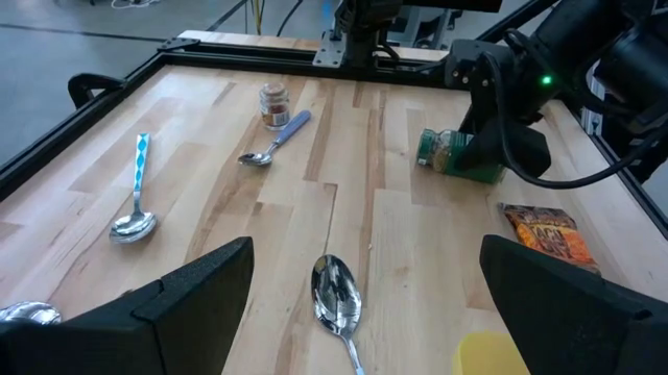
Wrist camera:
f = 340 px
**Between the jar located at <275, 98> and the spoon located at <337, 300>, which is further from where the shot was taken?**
jar

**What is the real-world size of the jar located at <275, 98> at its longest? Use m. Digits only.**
0.064

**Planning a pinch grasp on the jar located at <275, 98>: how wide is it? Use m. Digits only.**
0.039

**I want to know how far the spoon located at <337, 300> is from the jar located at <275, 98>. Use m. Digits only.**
0.295

